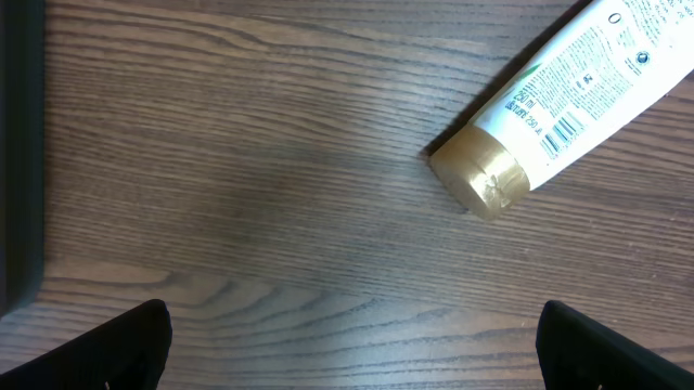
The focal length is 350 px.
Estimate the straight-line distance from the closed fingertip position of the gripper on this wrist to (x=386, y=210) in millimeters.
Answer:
131

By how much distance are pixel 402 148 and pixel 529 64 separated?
0.08m

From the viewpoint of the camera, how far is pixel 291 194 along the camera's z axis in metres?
0.22

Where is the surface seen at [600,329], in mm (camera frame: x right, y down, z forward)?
(52, 28, 72)

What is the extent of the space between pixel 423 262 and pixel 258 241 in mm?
107

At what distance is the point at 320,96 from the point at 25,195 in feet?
0.60

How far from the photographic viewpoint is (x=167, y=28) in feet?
0.68

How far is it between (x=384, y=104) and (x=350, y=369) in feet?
0.58

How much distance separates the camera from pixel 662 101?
206mm

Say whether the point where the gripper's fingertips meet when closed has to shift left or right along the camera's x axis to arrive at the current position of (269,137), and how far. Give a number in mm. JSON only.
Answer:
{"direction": "left", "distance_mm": 47}

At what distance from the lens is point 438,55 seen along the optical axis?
0.675 ft

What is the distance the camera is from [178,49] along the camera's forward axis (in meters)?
0.21

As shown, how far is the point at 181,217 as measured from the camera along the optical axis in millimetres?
226

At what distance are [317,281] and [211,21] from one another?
0.17 meters

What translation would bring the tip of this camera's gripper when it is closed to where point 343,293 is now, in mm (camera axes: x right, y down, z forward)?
(-2, 30, 136)

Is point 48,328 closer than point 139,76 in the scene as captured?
No

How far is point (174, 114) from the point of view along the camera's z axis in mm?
216

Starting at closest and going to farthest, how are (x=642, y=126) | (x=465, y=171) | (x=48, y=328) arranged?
1. (x=465, y=171)
2. (x=642, y=126)
3. (x=48, y=328)

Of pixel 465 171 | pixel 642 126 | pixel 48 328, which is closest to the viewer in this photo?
pixel 465 171

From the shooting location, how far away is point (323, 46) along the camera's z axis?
0.679 ft

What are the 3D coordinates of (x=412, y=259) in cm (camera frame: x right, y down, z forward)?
(4.1, 4.1, 22.6)

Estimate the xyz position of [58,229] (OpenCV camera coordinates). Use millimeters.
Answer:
(-192, 22, 230)

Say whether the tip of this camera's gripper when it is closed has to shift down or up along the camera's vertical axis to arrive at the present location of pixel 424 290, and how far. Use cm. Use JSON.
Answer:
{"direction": "down", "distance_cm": 2.8}

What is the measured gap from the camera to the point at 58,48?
211 millimetres

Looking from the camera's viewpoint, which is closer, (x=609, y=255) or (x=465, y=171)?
(x=465, y=171)

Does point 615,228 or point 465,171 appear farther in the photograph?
point 615,228

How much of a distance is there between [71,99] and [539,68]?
0.27 m
